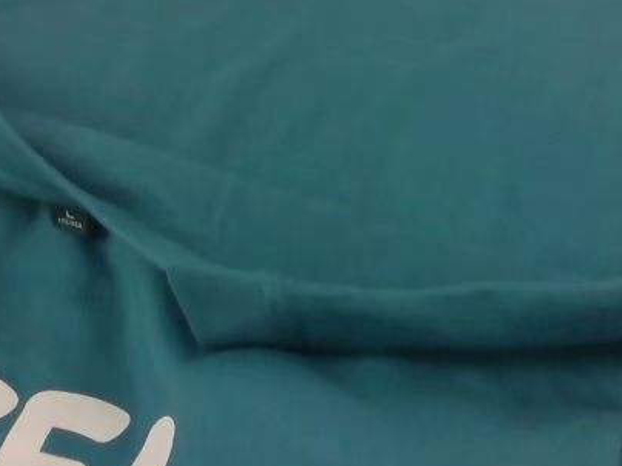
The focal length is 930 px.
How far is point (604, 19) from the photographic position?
16.56 inches

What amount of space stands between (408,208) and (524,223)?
0.136ft

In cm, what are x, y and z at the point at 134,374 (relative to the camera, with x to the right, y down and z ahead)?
(-5.6, 4.5, 29.8)

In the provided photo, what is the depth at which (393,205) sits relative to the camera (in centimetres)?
34.9

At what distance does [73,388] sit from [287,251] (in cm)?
8.8

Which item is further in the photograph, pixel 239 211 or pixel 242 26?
pixel 242 26

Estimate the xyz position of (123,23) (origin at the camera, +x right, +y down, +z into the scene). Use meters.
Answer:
(-0.090, -0.101, 0.445)

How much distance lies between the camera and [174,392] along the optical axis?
0.939ft

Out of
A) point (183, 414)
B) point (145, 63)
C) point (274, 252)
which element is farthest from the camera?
point (145, 63)

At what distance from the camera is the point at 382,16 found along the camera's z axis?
435 millimetres

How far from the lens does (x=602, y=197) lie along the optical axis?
1.131 feet

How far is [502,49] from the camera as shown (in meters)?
0.410

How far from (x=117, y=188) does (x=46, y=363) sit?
0.269 ft

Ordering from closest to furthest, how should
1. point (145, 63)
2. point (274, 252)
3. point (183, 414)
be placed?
point (183, 414) < point (274, 252) < point (145, 63)

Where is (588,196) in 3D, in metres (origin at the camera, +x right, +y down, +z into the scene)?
(0.102, -0.014, 0.346)

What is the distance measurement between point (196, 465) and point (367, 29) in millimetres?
233

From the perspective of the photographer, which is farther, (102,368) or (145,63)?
(145,63)

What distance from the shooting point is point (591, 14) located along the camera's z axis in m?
0.424

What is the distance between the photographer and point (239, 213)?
0.350 meters

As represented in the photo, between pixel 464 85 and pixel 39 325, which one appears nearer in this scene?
pixel 39 325

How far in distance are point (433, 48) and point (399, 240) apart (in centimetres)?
11.7

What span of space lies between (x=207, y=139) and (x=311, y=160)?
4.6cm

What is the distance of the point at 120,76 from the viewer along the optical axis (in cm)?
41.5
